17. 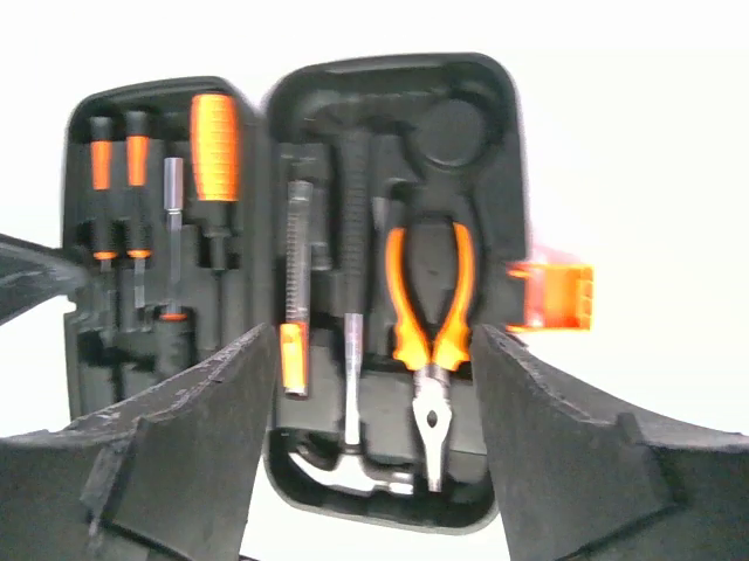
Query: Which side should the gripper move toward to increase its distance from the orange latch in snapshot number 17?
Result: left
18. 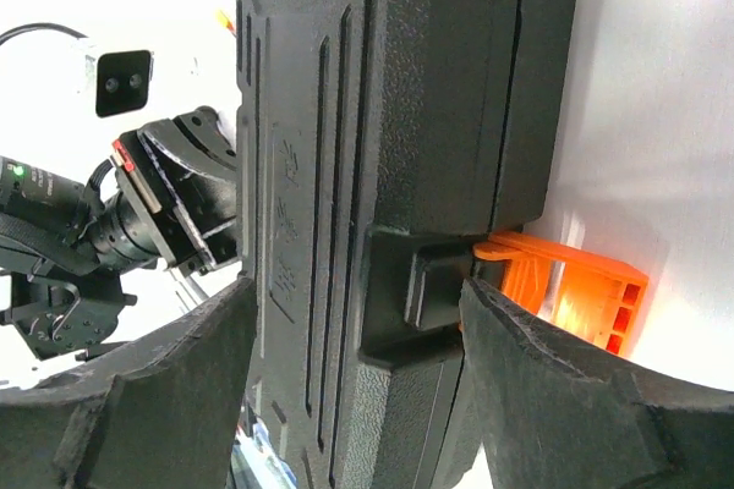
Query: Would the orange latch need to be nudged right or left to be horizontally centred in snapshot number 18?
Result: left
